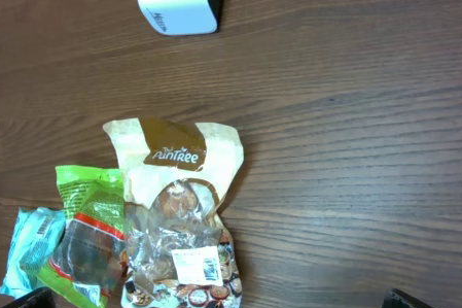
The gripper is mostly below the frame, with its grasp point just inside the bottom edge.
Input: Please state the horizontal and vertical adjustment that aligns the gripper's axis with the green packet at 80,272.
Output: Move 6.0 in left and 6.8 in down.
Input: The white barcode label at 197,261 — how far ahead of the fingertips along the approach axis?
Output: 7.9 in from the fingertips.
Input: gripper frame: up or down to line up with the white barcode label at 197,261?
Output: Go down.
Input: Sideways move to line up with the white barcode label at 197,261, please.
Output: My estimate is 0.8 in left.
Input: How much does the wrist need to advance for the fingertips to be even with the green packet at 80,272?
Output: 8.8 in forward.
